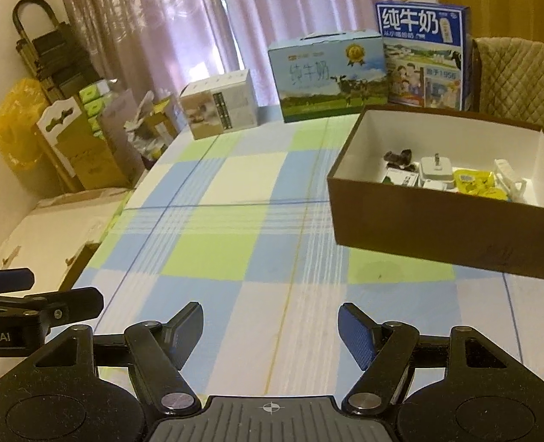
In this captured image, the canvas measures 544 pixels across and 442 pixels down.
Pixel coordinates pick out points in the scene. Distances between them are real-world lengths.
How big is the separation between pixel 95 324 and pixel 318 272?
365 millimetres

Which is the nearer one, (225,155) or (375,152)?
(375,152)

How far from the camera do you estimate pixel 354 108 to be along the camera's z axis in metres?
0.770

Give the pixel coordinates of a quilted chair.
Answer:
(528, 82)

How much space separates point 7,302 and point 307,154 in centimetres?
62.9

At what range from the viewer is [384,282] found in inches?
15.75

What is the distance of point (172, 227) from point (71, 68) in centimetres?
183.6

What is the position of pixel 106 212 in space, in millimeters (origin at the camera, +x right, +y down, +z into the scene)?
(-709, -40, 1241)

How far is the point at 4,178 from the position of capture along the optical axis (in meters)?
1.308

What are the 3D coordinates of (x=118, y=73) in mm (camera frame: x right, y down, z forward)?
(-1010, -984, 1776)

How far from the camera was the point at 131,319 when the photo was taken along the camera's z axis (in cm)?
43.9

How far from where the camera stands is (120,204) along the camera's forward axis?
1.252 meters

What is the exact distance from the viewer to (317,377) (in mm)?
323

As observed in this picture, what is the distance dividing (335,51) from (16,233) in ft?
5.778

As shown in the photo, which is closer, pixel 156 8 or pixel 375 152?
pixel 375 152

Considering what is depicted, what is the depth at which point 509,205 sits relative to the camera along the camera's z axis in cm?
29.0

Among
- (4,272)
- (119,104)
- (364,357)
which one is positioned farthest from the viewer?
(119,104)

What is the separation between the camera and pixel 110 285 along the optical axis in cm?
50.4
